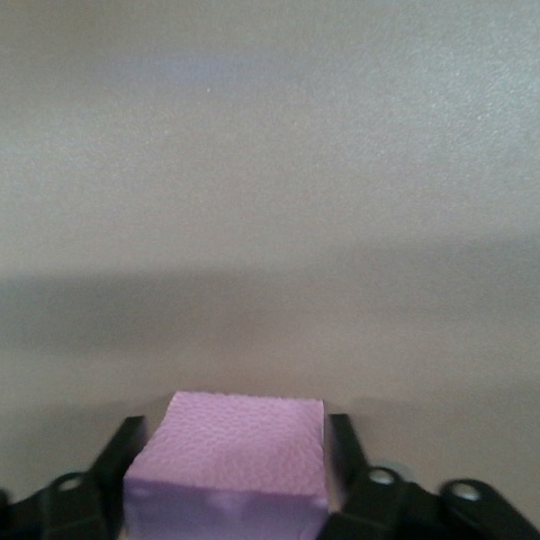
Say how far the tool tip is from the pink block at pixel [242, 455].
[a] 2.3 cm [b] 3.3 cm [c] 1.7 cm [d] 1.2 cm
b
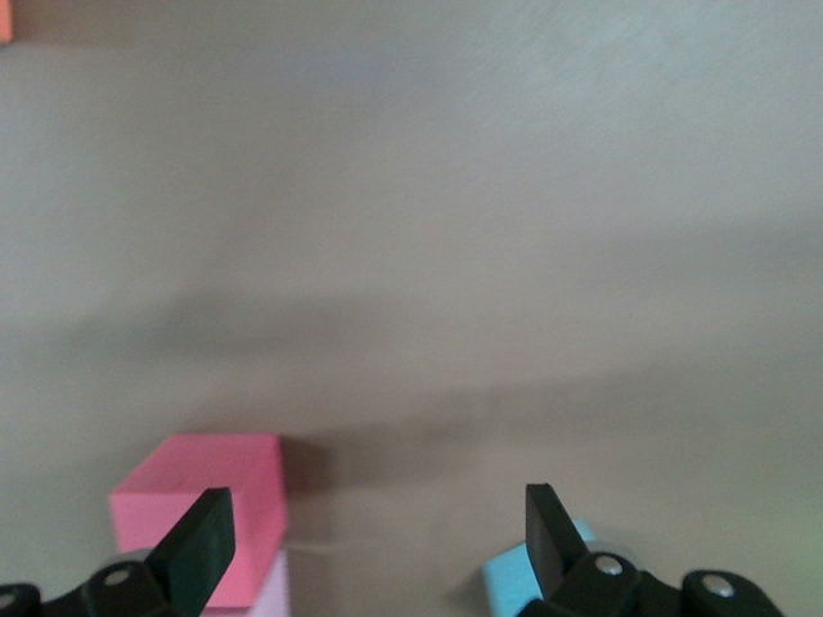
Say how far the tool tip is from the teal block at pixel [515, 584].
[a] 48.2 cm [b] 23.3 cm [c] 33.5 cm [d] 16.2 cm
d
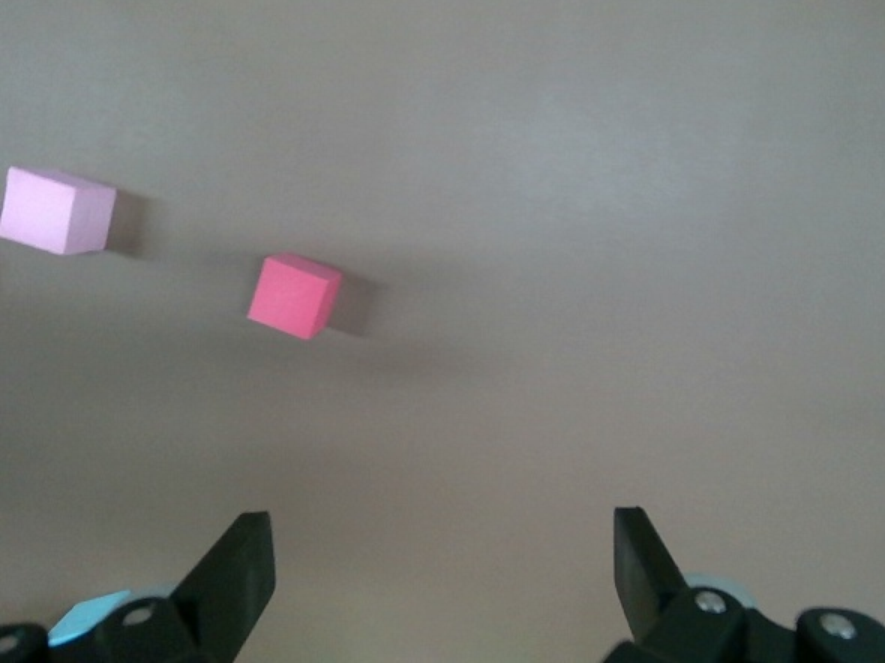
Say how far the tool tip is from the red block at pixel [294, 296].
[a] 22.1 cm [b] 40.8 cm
b
